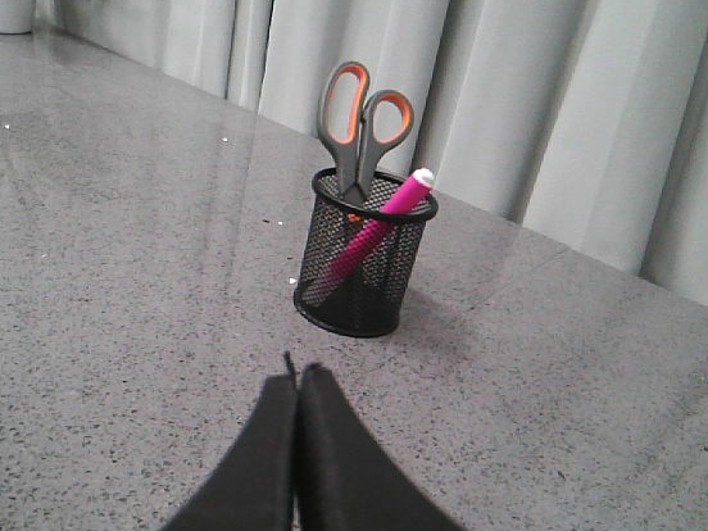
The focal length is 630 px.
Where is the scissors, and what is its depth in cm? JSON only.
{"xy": [355, 153], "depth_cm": 45.7}
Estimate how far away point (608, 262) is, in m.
0.664
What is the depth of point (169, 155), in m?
0.697
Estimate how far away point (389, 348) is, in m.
0.432
